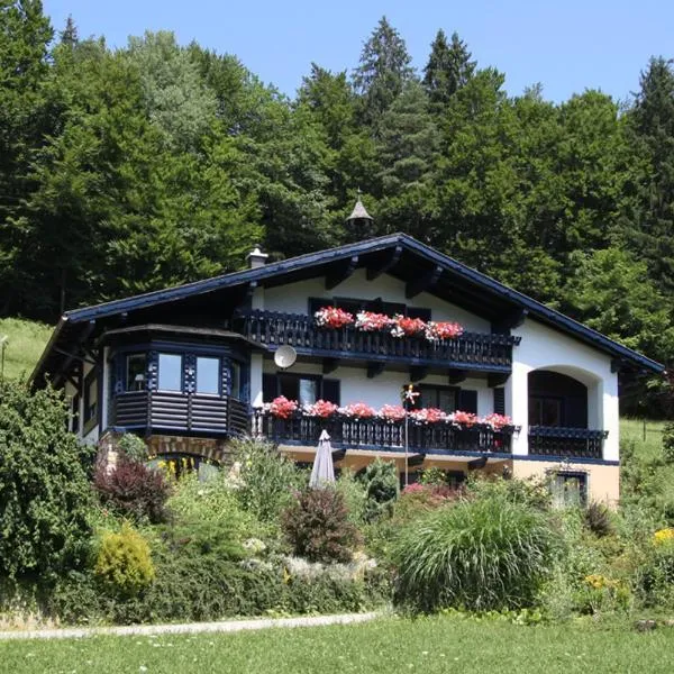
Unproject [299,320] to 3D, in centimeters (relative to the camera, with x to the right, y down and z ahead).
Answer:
(-93, -40, 3631)

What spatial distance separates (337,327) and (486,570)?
1624 centimetres

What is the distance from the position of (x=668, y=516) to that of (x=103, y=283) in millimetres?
33305

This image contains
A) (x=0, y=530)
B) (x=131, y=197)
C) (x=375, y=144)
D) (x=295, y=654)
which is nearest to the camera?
(x=295, y=654)

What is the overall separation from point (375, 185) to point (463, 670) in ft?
176

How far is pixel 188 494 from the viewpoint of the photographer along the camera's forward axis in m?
27.2

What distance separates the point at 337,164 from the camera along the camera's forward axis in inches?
2697

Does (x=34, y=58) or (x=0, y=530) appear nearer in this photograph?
(x=0, y=530)

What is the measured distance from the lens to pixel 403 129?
6981 cm

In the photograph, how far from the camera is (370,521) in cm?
2680

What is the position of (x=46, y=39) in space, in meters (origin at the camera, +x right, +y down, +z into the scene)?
(-13.02, -13.32, 65.81)

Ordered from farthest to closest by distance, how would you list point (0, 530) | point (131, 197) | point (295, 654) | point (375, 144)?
point (375, 144)
point (131, 197)
point (0, 530)
point (295, 654)

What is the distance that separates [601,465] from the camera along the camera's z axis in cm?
3850

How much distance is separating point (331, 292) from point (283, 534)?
574 inches

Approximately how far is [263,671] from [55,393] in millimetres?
8532

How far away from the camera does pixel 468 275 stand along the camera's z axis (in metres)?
37.2

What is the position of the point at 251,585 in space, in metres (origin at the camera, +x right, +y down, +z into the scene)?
(-1.29, 3.75, 22.11)

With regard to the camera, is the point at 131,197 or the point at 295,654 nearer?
the point at 295,654

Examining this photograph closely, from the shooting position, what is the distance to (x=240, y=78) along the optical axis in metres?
74.1

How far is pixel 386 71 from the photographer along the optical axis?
253 ft

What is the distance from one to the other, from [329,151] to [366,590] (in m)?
47.7

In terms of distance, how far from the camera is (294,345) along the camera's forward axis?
36.1 meters

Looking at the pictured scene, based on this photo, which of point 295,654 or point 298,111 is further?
point 298,111
